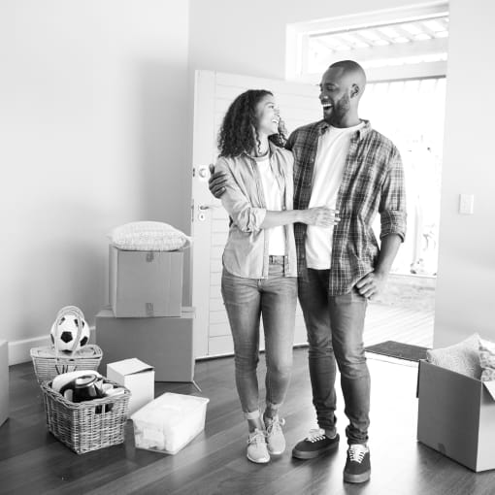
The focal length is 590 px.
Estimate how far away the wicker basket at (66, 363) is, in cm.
296.1
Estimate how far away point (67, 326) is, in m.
3.00
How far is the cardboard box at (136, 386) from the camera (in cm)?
280.9
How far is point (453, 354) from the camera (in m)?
2.49
